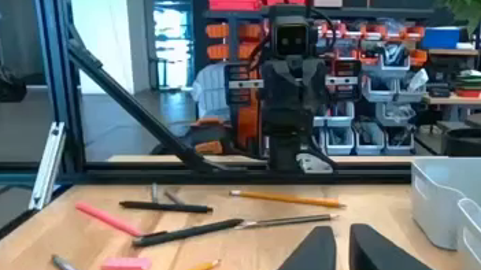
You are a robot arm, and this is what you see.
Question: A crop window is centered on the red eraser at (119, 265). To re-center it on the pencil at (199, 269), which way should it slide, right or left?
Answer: Right

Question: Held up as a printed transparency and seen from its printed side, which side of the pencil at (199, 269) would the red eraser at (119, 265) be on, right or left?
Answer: Left

